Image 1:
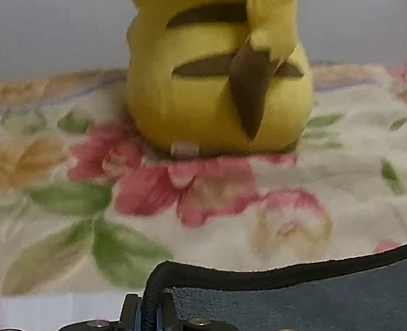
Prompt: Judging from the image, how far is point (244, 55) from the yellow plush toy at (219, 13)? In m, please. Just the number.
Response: 0.063

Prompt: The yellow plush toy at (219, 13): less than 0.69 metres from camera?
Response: yes

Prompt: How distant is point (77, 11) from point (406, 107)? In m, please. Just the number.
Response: 1.057

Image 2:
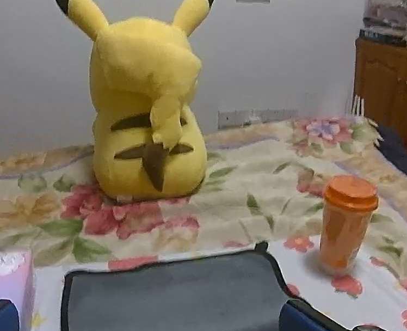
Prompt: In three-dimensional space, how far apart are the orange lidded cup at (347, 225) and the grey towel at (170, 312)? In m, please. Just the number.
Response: 0.263

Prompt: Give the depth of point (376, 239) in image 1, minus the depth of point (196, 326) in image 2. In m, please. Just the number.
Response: -0.091

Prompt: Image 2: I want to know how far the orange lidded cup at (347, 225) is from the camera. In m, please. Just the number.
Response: 0.527

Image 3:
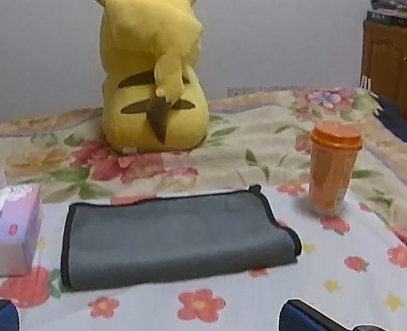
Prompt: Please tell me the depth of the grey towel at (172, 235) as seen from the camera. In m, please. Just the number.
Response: 0.526

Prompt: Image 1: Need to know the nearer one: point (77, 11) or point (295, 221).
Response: point (295, 221)

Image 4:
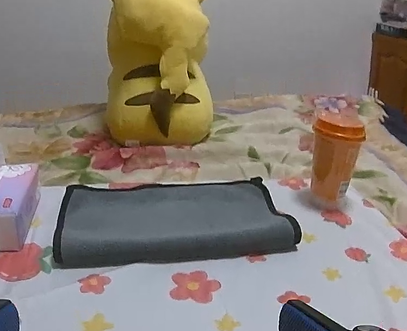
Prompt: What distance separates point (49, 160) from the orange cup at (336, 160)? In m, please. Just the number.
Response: 0.538

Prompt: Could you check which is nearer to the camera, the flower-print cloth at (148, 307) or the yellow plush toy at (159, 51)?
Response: flower-print cloth

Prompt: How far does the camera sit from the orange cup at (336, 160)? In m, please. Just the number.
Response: 0.567

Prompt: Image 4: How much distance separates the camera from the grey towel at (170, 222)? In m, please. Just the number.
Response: 0.509

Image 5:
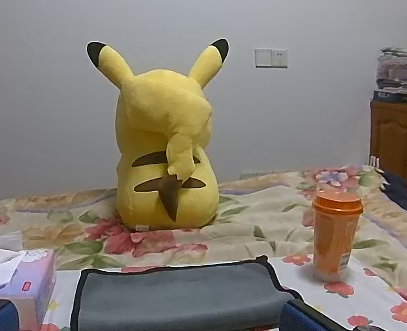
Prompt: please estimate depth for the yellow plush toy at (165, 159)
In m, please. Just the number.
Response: 0.869

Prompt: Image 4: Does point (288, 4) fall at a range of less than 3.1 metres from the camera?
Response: yes

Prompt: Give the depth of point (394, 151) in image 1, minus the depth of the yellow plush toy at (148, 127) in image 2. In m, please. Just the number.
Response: -0.245

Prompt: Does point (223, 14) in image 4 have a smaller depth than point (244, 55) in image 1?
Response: no

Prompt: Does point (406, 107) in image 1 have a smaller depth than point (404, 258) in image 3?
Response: no

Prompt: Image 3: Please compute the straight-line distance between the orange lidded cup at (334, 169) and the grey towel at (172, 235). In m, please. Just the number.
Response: 0.255

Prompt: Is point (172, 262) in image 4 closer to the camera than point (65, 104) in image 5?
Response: yes

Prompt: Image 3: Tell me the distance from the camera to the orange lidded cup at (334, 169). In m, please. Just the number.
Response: 0.577

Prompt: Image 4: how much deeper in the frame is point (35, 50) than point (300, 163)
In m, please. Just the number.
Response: 0.826

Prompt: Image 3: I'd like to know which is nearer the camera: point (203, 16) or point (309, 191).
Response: point (309, 191)

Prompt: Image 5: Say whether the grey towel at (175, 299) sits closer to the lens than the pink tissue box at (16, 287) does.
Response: no

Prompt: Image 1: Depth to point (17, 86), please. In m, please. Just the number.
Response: 0.641

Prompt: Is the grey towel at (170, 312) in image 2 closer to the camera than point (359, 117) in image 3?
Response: yes

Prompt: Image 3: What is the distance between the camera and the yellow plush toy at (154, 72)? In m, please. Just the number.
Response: 0.791

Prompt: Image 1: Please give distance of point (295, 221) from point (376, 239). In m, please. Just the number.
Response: 0.081

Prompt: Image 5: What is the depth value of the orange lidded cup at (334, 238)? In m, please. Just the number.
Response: 0.589

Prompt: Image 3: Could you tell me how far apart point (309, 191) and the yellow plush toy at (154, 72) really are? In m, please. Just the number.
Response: 0.383

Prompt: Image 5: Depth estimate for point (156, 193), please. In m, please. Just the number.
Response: 0.844

